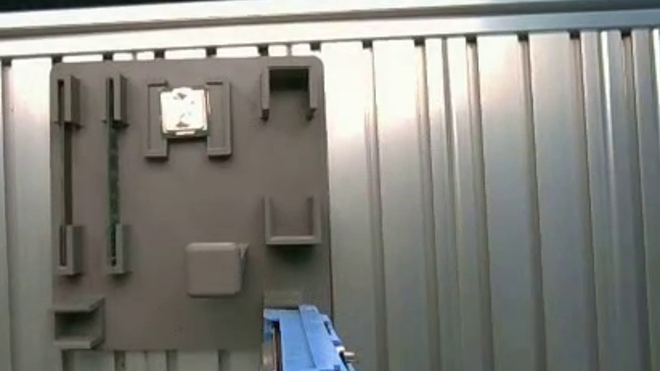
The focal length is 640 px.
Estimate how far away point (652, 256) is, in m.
0.479
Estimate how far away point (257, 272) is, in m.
0.475
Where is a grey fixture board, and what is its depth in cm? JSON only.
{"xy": [190, 203], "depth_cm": 47.6}
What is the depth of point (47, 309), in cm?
48.1
